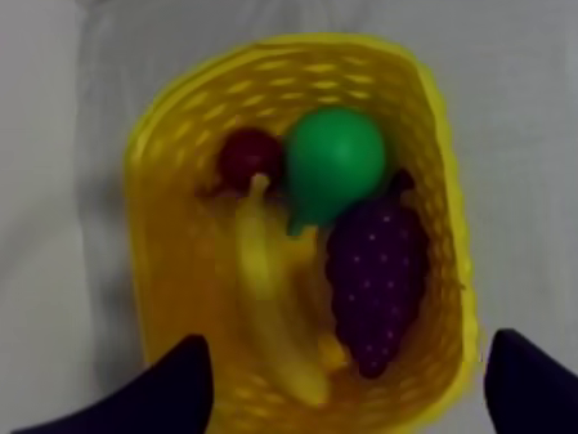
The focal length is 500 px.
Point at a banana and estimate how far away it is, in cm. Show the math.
Location: (286, 340)
Edges: (242, 200), (305, 403)
Apparent size = √((305 - 242)² + (403 - 200)²) = 213 px
Physical size ≈ 15.0 cm
Depth = focal length · physical size / apparent size = 500 · 15.0 / 213 = 35.2 cm
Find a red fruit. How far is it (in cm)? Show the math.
Location: (252, 153)
Edges: (218, 160), (282, 160)
Apparent size = 282 - 218 = 64 px
Physical size ≈ 4.5 cm
Depth = focal length · physical size / apparent size = 500 · 4.5 / 64 = 35.2 cm
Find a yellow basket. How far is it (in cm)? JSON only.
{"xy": [295, 72], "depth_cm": 29.4}
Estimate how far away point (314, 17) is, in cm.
39.5
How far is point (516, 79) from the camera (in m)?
0.35
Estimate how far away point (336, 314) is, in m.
0.31
